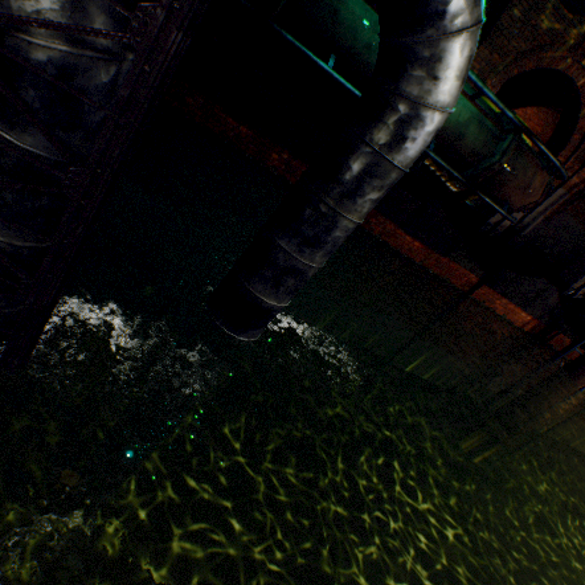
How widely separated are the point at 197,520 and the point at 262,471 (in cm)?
190

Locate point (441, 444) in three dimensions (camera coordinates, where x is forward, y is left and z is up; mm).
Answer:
(13530, -4510, -4714)

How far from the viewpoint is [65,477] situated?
2097mm

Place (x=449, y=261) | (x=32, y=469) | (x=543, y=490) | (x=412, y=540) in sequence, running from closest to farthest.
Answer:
(x=32, y=469) → (x=412, y=540) → (x=449, y=261) → (x=543, y=490)

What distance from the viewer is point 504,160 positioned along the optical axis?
7221mm

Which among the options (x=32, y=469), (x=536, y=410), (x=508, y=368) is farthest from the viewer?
(x=508, y=368)

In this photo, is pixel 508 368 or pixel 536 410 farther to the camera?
pixel 508 368

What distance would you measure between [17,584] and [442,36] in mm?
6655

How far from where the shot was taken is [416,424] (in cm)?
1325

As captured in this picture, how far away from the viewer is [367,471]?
1067cm

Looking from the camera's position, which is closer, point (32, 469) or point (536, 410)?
point (32, 469)

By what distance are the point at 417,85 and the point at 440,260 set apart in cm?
906

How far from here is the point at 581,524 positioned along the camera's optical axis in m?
16.4

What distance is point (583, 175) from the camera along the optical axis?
12.8 meters

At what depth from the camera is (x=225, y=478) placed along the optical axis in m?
7.83

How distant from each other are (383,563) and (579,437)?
45.1 ft

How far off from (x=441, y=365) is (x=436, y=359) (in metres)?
0.44

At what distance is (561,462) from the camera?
59.8ft

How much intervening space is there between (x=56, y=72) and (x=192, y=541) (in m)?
7.01

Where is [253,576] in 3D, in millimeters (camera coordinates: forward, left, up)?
(6833, 673, -4678)

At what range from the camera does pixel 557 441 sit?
18345mm

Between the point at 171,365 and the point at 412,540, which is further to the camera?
the point at 412,540

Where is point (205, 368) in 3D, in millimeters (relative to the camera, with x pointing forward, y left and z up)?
(4158, 887, -769)
